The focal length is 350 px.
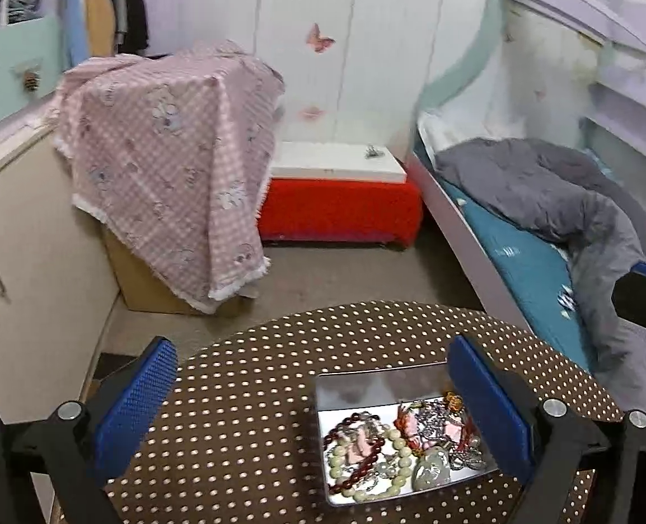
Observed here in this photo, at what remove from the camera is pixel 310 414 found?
26.7 centimetres

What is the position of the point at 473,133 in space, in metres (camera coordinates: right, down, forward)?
(0.730, -0.607, 1.479)

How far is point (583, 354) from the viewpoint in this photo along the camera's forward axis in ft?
2.16

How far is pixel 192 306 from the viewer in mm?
1087

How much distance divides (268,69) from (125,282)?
0.93 metres

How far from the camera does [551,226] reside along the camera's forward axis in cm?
99.6

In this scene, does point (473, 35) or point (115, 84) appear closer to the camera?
point (115, 84)

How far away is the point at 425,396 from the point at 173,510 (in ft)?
0.73

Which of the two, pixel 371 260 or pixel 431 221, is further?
pixel 431 221

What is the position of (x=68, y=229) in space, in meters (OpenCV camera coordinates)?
(-0.695, -0.080, 0.758)

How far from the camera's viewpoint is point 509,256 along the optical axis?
3.114ft

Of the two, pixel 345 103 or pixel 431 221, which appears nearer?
pixel 345 103

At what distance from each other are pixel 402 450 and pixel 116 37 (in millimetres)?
1336

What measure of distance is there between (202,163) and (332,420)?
724mm

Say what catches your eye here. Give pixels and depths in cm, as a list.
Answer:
- red bench (337, 210): 140.6 cm
- pink checked cloth (176, 160): 79.0 cm
- shiny metal tin (368, 382): 23.8 cm
- round brown polka-dot table (242, 455): 23.1 cm
- bunk bed (515, 255): 95.7 cm

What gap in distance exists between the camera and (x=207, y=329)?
115.3cm

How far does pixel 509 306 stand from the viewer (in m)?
0.87

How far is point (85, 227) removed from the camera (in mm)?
851
